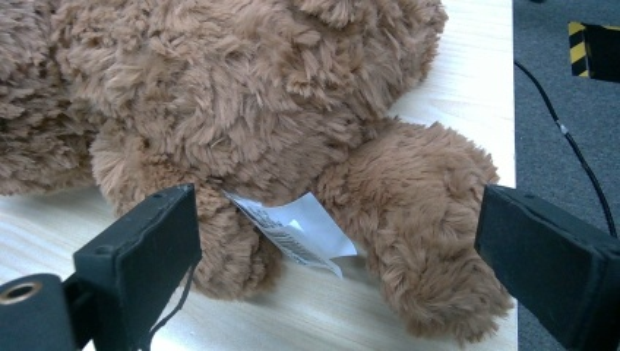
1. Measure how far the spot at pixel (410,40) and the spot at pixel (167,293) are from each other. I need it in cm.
12.6 cm
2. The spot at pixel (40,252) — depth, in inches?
7.2 in
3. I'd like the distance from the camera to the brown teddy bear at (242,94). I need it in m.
0.119 m
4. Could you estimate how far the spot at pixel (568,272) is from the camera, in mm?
64 mm
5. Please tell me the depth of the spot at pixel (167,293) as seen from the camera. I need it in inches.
2.9 in
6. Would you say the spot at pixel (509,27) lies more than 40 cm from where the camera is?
No
